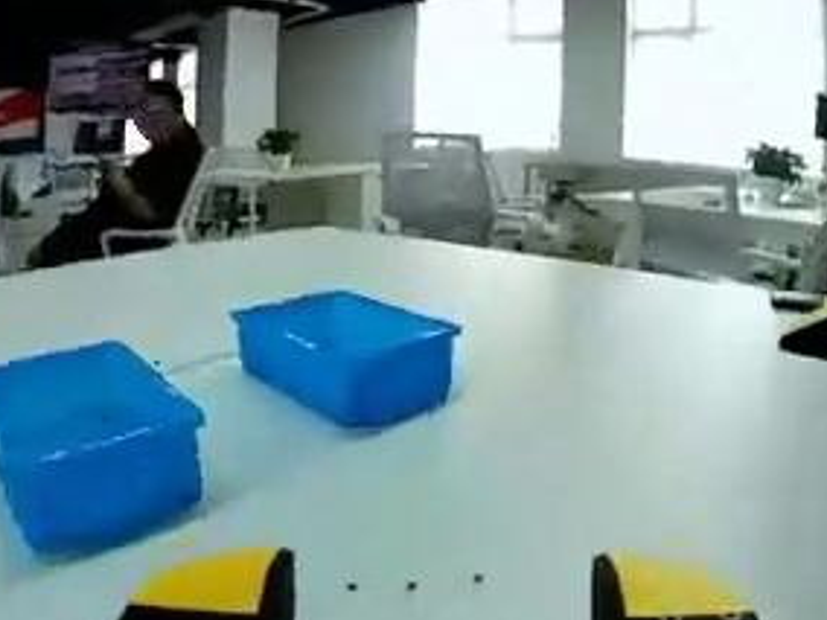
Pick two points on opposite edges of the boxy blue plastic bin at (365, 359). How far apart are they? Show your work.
Actual size ≈ 17.9 cm
Edges: (239, 327), (448, 389)
Size in the image = √((448 − 239)² + (389 − 327)²) = 218 px
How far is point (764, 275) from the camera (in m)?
1.877
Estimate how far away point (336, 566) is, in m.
0.271
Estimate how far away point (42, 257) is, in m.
2.220
